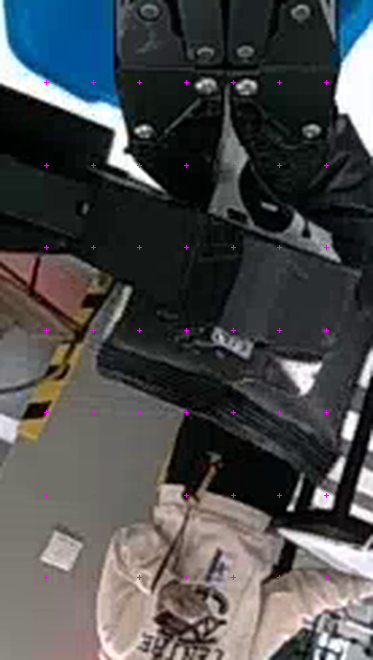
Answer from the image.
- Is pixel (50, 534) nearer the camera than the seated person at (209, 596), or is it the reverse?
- the seated person at (209, 596)
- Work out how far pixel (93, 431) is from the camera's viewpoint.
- 2.40 m
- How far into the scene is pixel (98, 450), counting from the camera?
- 2.38 m
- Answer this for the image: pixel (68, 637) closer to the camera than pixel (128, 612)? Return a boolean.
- false
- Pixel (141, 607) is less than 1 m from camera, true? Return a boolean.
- false
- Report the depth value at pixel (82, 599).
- 2.13 m
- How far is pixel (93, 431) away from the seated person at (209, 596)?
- 1.11 m
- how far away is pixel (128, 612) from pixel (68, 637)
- 0.82 m
